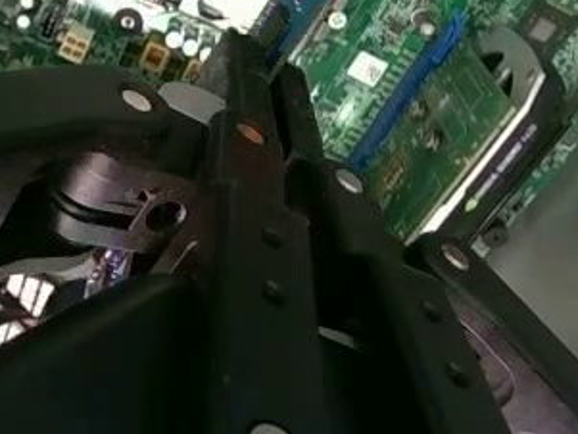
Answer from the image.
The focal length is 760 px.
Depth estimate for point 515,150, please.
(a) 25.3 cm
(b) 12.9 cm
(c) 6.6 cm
a
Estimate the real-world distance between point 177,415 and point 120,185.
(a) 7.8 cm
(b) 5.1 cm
b
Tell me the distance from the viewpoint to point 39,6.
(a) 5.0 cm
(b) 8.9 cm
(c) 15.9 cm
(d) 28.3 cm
d
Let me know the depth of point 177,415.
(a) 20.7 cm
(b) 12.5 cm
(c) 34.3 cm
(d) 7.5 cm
d
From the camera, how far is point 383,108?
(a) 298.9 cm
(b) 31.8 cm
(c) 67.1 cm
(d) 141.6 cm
b
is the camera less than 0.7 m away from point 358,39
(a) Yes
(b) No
a
